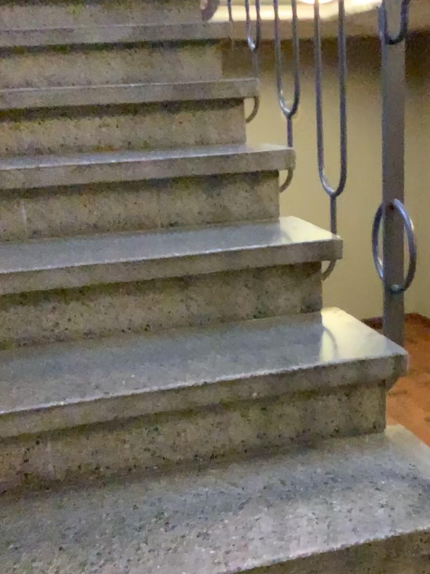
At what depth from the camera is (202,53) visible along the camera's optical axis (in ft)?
7.72

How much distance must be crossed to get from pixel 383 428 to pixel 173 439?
0.41 m

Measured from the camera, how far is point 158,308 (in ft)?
5.31

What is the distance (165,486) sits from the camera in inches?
52.4

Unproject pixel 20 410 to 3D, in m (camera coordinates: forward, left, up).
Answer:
(1.28, 0.32, -0.20)

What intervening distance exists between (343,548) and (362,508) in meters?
0.10

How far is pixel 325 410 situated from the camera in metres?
1.41

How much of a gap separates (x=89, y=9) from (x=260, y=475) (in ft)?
5.84

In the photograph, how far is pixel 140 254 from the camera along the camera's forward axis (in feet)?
5.47

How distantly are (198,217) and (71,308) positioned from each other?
0.45m

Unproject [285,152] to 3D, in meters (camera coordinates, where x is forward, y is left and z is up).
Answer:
(1.93, -0.18, 0.34)

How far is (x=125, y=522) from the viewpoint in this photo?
1210 mm

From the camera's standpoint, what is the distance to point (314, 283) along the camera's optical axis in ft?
5.58

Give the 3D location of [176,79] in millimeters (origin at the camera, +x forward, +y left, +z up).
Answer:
(2205, 107, 585)

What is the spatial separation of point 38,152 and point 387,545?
1.38m

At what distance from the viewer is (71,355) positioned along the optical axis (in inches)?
60.5

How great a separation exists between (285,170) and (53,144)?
62 cm

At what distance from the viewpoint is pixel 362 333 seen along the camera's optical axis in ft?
5.00
